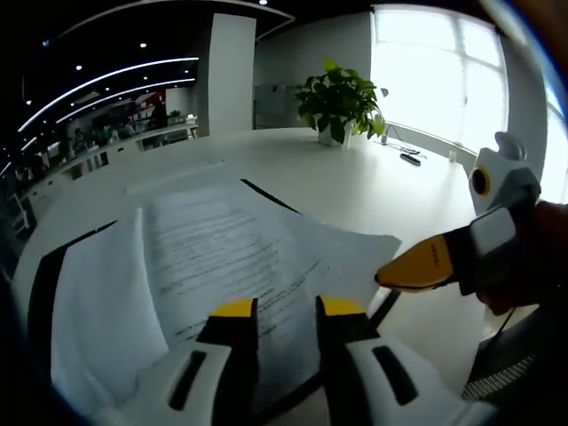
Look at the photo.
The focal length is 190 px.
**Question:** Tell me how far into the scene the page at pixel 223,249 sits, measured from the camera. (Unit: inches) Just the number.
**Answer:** 6.9

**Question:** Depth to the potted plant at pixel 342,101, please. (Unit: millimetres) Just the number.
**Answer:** 520

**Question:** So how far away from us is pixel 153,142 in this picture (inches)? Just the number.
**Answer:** 120.9

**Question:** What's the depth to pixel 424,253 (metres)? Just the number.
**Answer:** 0.079

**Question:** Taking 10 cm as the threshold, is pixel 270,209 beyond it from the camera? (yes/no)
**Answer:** yes

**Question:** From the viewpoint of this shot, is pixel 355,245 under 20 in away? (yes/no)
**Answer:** yes

